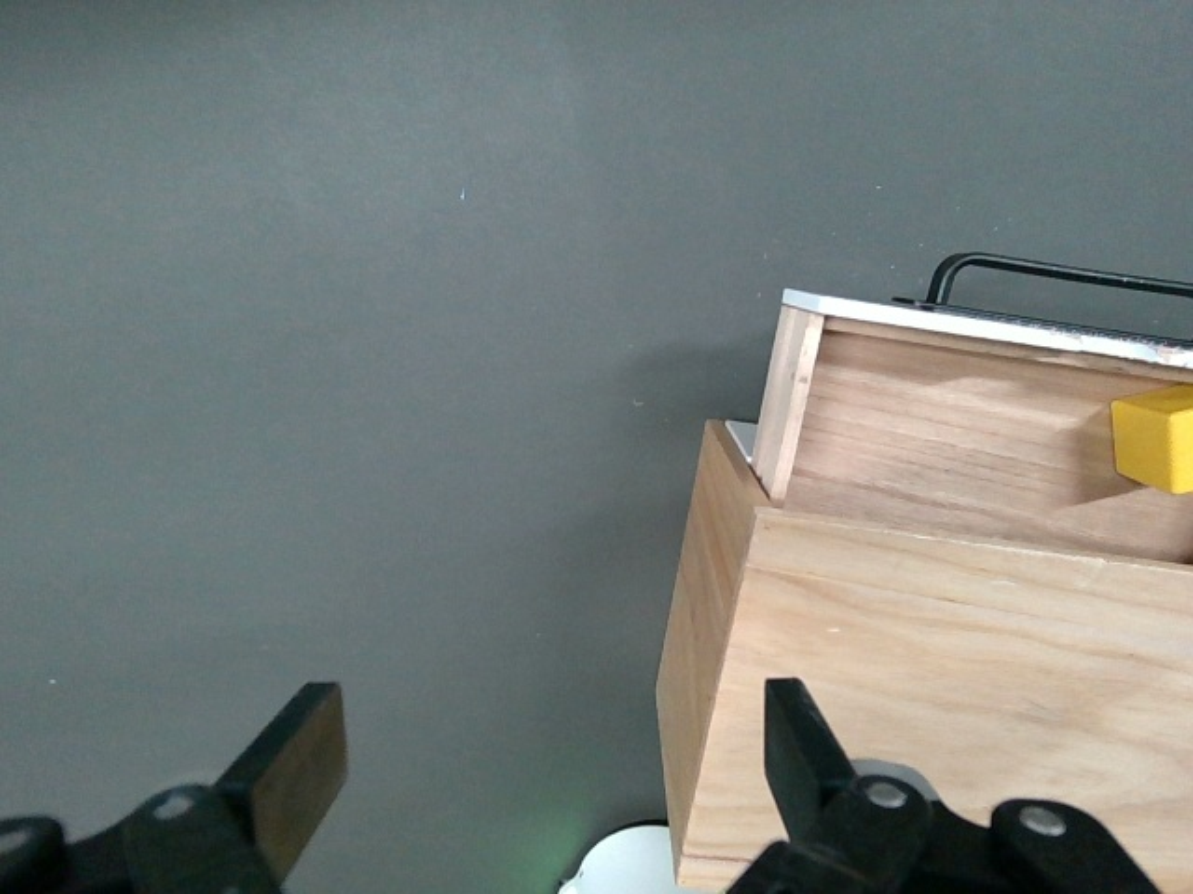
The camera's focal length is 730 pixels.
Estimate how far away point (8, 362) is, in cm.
57.1
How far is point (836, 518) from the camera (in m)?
0.383
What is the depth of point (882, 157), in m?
0.523
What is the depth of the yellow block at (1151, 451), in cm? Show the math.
True span ~ 5.7 cm
Opposite edges: (1151, 392), (1151, 487)
Span in pixels = 487 - 392 = 95 px
Depth = focal length * true span / span in pixels = 730 * 5.7 / 95 = 43.8 cm
